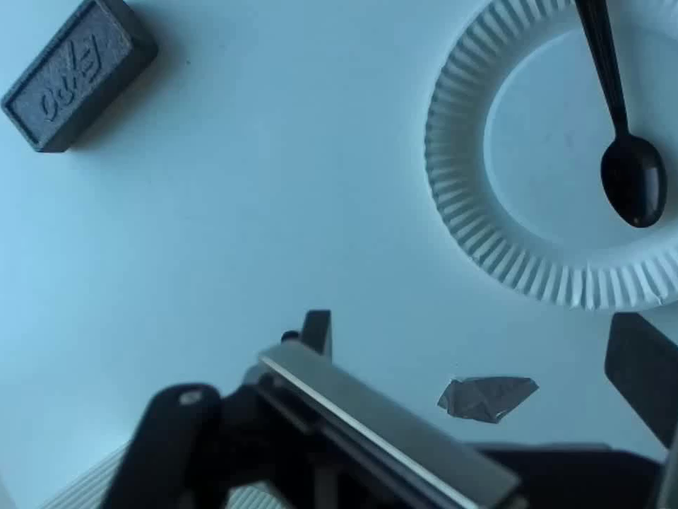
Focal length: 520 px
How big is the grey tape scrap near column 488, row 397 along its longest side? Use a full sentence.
The maximum extent of the grey tape scrap near column 488, row 397 is roughly 65 millimetres.
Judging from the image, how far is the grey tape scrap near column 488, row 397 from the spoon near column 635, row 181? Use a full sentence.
distance from the grey tape scrap near column 488, row 397 to the spoon near column 635, row 181 is roughly 185 millimetres
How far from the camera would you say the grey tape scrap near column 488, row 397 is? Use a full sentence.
The distance between the camera and the grey tape scrap near column 488, row 397 comes out to 391 millimetres.
